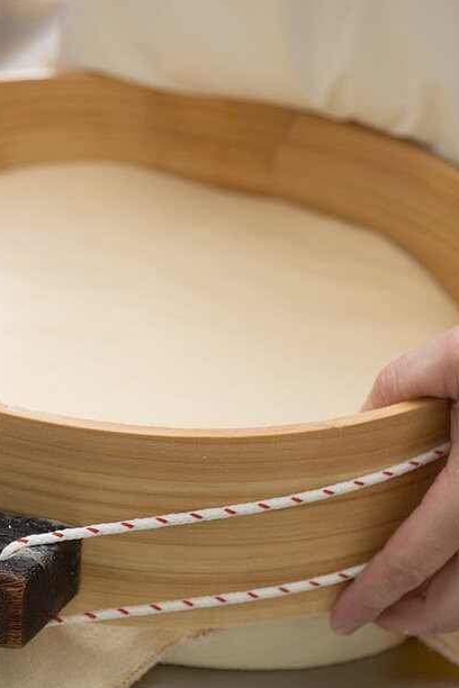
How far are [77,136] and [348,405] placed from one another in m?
0.48

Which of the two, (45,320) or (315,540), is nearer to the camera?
(315,540)

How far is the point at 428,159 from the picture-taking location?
1.13 m

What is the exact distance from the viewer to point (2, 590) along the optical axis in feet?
2.29

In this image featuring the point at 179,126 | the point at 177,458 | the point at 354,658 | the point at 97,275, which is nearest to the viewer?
the point at 177,458

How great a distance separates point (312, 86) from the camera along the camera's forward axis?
1159 mm

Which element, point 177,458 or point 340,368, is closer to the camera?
point 177,458

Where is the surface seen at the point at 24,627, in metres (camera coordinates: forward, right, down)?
(0.71, -0.12, 0.16)

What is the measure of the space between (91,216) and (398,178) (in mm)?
281

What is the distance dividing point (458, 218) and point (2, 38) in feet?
3.28

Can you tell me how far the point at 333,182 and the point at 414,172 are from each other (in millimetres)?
96

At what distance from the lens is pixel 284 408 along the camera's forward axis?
91 centimetres

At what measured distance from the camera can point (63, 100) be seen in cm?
124

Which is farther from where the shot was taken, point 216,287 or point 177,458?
point 216,287

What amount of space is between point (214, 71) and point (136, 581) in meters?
0.58

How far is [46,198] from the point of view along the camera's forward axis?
1.19 metres

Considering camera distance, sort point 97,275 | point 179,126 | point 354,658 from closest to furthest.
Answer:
1. point 354,658
2. point 97,275
3. point 179,126

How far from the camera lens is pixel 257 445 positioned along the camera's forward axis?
0.72 meters

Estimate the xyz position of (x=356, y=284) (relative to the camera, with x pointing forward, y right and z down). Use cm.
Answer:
(112, 11, -5)

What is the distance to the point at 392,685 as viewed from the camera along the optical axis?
0.89 metres

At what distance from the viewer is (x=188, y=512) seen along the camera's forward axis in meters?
0.74

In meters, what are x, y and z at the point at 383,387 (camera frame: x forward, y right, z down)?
(0.80, 0.10, 0.03)

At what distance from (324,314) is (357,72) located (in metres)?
0.22
